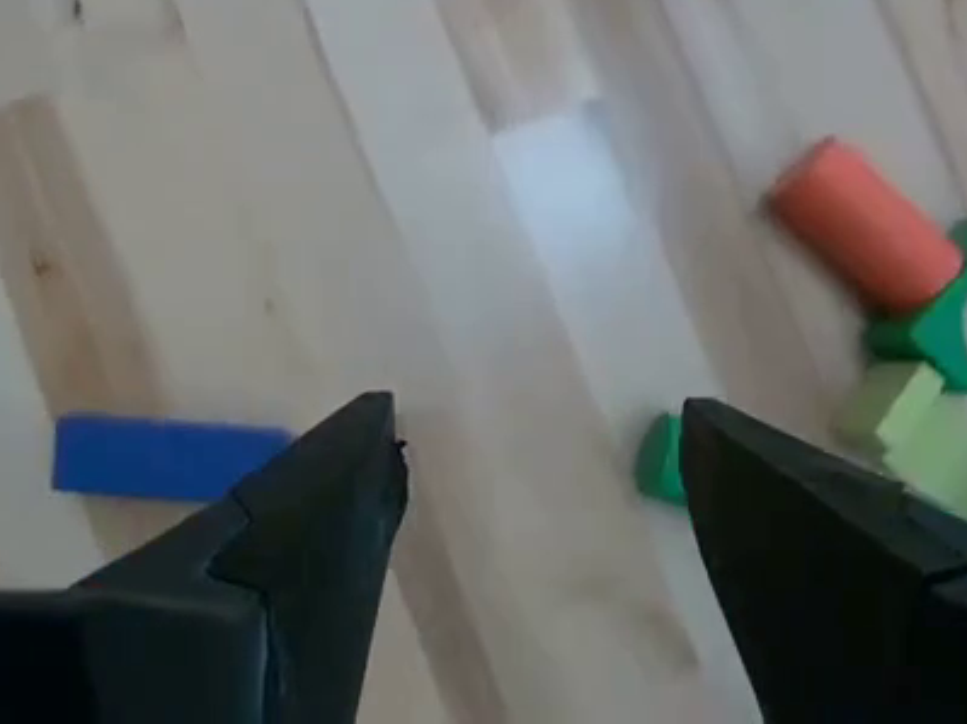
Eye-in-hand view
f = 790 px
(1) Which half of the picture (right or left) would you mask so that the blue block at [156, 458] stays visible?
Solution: right
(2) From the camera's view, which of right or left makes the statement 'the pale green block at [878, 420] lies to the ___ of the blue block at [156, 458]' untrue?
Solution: left
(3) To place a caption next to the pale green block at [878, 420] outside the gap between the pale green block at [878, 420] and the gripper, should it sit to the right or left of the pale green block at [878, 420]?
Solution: right
